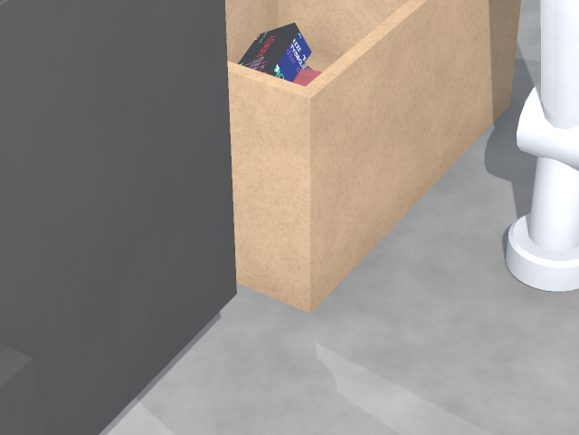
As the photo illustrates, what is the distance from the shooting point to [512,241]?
122.8 centimetres

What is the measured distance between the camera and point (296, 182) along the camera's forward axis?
112.7 cm

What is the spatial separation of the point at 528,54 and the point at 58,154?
2.956 ft

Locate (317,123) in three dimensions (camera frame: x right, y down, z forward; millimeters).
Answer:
(23, -74, 1095)

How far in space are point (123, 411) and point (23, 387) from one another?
36.4 centimetres

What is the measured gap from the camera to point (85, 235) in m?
0.805

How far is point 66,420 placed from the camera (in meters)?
0.851

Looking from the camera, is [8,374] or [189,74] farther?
[189,74]

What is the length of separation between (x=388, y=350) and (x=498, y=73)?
1.237 feet

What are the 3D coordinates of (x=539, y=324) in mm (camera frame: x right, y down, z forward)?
(216, 92, 1188)

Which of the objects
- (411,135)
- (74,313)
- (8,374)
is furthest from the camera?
(411,135)

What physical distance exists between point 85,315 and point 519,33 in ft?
2.937

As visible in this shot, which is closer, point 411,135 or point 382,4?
point 411,135

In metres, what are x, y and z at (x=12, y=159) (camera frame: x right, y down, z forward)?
(-0.145, -0.031, 0.722)

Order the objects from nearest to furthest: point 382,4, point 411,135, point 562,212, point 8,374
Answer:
point 8,374, point 562,212, point 411,135, point 382,4

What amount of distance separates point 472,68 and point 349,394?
38.5 centimetres

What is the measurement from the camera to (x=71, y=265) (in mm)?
802

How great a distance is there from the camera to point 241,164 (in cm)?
115.2

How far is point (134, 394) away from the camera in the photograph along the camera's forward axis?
91.7 cm

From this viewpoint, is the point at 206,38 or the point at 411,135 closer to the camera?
the point at 206,38

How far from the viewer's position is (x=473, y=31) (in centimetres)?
131.2

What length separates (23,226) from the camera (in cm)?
75.0

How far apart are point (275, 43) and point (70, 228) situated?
66.9 centimetres
